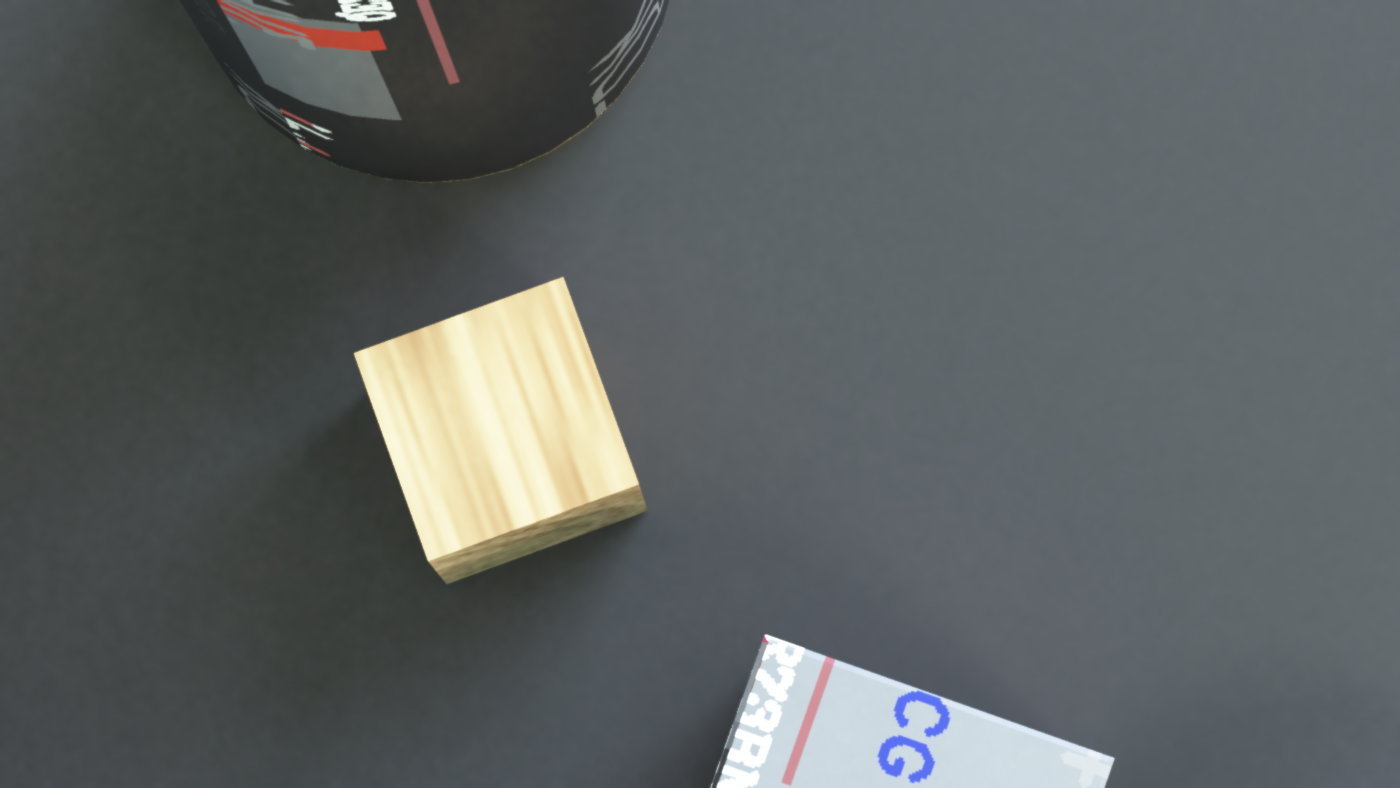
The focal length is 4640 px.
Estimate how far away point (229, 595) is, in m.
0.616
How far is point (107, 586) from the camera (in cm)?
61.6
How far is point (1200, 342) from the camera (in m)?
0.617
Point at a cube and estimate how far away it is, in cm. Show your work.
Position in the image: (500, 431)
Edge pixels: (396, 470), (605, 393)
Size in the image = sqrt((605 - 396)^2 + (470 - 393)^2) = 223 px
True size ≈ 2.8 cm
Distance from the camera = focal length * true size / size in the image = 4640 * 2.8 / 223 = 58.3 cm
